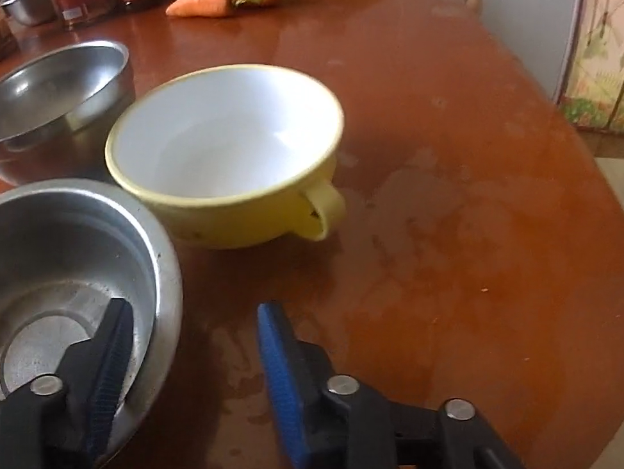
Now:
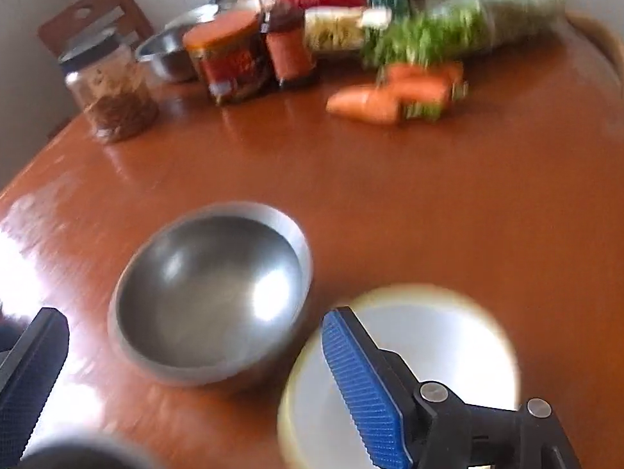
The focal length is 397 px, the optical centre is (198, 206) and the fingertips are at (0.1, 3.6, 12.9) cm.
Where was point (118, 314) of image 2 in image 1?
out of view
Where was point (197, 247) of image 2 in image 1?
[39, 76]
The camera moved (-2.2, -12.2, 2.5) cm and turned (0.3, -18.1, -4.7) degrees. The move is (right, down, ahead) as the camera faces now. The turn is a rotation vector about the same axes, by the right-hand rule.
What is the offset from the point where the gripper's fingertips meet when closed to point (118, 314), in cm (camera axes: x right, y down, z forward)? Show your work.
Match in image 1: out of view, so can't triangulate
Estimated depth ≈ 22.6 cm
Right of the camera ≈ -4.7 cm
Down from the camera ≈ 6.4 cm
From the fingertips = (right, down, depth) − fingertips = (-4.7, 6.4, 22.6) − (0.1, 3.6, 12.9) = (-4.8, 2.8, 9.7) cm
Between the fingers? no
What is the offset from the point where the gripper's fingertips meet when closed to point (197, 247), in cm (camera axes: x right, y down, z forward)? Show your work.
Match in image 1: (39, 76)
Lens distortion: large, but it has little effect on this depth
Corrected for the turn = (39, 76) rotated by (-0.3, 18.1, 4.7) degrees = (182, 80)
Disparity in y = 80 − 247 = -167 px
Pixels from centre = 80 − 206 = -126 px
Depth = (focal length × move down − pixels from centre × move ahead) ÷ disparity = (397 × (-12.2) − (-126) × 2.5) ÷ (-167) = (-4843.4 − (-315)) ÷ (-167) = -4528.4 ÷ (-167) = 27.1 cm
Right of the camera = (x − centre x) × depth ÷ focal length = (197 − 198) × 27.1 ÷ 397 = -0.1 cm
Down from the camera = (y − centre y) × depth ÷ focal length = (247 − 206) × 27.1 ÷ 397 = 2.8 cm
From the fingertips = (right, down, depth) − fingertips = (-0.1, 2.8, 27.1) − (0.1, 3.6, 12.9) = (-0.2, -0.8, 14.2) cm
Between the fingers? no
